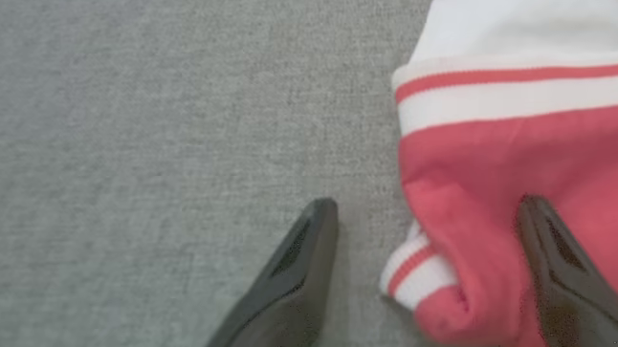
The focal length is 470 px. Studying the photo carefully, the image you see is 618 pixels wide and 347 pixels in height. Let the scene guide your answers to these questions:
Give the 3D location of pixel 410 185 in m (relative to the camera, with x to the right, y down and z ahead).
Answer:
(0.021, 0.003, 0.096)

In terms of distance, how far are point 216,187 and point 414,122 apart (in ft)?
0.159

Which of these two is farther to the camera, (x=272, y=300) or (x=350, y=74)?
(x=350, y=74)

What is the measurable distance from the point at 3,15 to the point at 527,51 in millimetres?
182

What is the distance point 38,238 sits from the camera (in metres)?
0.119

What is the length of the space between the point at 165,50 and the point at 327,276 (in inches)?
3.80

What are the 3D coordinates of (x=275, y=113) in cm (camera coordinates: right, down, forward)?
(-0.8, -1.6, 12.7)

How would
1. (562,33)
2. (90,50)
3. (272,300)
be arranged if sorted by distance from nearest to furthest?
(272,300) → (562,33) → (90,50)

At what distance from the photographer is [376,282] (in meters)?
0.092

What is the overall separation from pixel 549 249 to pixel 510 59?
4.6 cm

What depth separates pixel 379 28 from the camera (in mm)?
140

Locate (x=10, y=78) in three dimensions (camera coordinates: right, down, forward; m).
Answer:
(-0.087, -0.028, 0.162)

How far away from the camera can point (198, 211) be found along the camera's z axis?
4.44 inches

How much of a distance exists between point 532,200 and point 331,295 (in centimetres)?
4.6

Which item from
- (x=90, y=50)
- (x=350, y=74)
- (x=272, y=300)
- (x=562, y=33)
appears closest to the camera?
(x=272, y=300)

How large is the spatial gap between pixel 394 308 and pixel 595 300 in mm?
37

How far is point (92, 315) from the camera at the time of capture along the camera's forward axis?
104 millimetres

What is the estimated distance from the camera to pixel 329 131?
11.8 centimetres

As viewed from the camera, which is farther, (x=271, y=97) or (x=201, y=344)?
(x=271, y=97)

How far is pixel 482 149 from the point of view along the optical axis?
0.091 metres

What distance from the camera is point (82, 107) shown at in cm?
14.5

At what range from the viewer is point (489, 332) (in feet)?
0.244

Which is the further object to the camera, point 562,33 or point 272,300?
point 562,33
